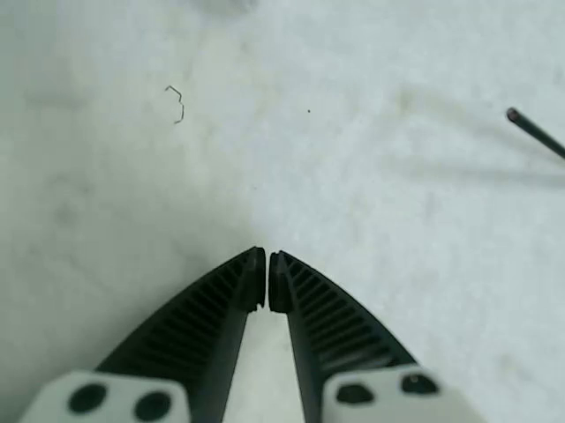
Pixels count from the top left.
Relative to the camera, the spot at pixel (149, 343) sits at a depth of 3.6 inches.
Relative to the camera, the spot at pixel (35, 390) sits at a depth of 5.1 inches.
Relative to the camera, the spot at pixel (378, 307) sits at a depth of 5.8 inches.
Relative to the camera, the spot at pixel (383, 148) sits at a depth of 5.9 inches.
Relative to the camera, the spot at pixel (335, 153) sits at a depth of 5.8 inches.
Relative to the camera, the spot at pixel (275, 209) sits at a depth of 5.6 inches.
